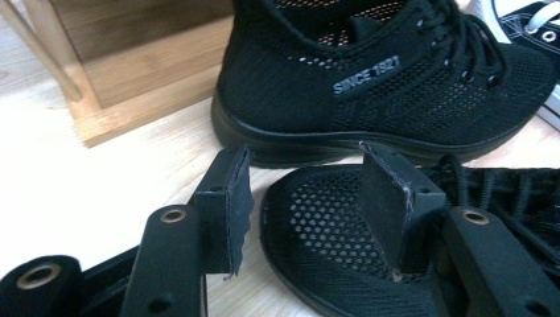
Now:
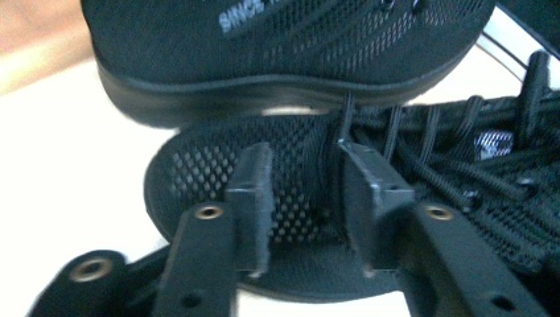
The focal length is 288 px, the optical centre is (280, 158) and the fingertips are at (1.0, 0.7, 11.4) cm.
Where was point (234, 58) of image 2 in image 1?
[337, 116]
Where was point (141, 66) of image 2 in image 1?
[260, 116]
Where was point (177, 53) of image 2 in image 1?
[292, 109]
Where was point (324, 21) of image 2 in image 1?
[415, 90]
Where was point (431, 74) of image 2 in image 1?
[495, 138]
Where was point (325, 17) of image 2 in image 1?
[417, 87]
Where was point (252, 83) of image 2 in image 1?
[345, 137]
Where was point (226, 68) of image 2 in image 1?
[328, 123]
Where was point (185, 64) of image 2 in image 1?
[296, 117]
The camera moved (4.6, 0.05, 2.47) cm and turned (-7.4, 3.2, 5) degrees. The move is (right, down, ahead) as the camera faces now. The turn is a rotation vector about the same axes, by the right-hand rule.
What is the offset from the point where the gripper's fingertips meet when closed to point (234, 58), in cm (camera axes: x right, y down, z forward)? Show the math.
Match in image 1: (337, 116)
Lens distortion: small
With the camera's turn undone = (337, 116) rotated by (7.4, -3.2, -5) degrees = (316, 73)
Parallax in x = 316 - 234 = 82 px
Pixels from centre = 316 - 280 = 36 px
Depth = (focal length × move right - pixels from centre × move ahead) / parallax = (288 × 4.6 - 36 × 2.47) / 82 = (1324.8 - 88.92) / 82 = 1235.88 / 82 = 15.1 cm
Right of the camera = (x - centre x) × depth / focal length = (234 - 280) × 15.1 / 288 = -2.4 cm
Down from the camera = (y - centre y) × depth / focal length = (58 - 158) × 15.1 / 288 = -5.2 cm
From the fingertips = (right, down, depth) - fingertips = (-2.4, -5.2, 15.1) - (1.0, 0.7, 11.4) = (-3.4, -5.9, 3.7) cm
Would the fingertips close on that exact spot? no
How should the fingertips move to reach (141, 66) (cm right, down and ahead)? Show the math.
Match in image 1: (260, 116)
Lens distortion: small
With the camera's turn undone = (260, 116) rotated by (7.4, -3.2, -5) degrees = (238, 79)
Parallax in x = 238 - 141 = 97 px
Pixels from centre = 238 - 280 = -42 px
Depth = (focal length × move right - pixels from centre × move ahead) / parallax = (288 × 4.6 - (-42) × 2.47) / 97 = (1324.8 - (-103.74)) / 97 = 1428.54 / 97 = 14.7 cm
Right of the camera = (x - centre x) × depth / focal length = (141 - 280) × 14.7 / 288 = -7.1 cm
Down from the camera = (y - centre y) × depth / focal length = (66 - 158) × 14.7 / 288 = -4.7 cm
From the fingertips = (right, down, depth) - fingertips = (-7.1, -4.7, 14.7) - (1.0, 0.7, 11.4) = (-8.1, -5.4, 3.3) cm
Would the fingertips close on that exact spot? no
